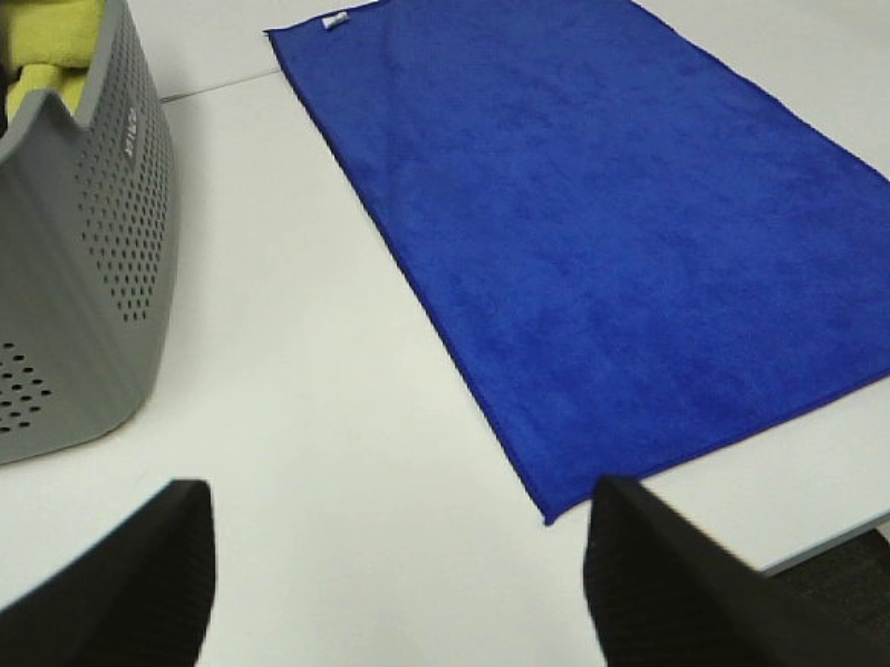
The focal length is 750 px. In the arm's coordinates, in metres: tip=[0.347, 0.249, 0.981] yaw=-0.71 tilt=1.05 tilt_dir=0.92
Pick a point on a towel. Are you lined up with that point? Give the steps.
Towel: pixel (632, 231)
Where the gripper would land if lowered straight down: below the image
Offset right in the image ≈ 0.140 m
Offset up in the image ≈ 0.328 m
Image right, in the arm's axes = (cos(yaw), sin(yaw)) = (cos(-0.71), sin(-0.71)) = (0.758, -0.652)
Image up, in the arm's axes = (-sin(yaw), cos(yaw)) = (0.652, 0.758)
Move = offset right × image right + offset up × image up = 0.140 × (0.758, -0.652) + 0.328 × (0.652, 0.758) = (0.320, 0.157) m
Target = tip + move = (0.347, 0.249) + (0.320, 0.157) = (0.667, 0.406) m
Length of the move = √(0.320² + 0.157²) = 0.356 m
Lined up (within 0.02 m)? 0.356 ≥ 0.02, so no
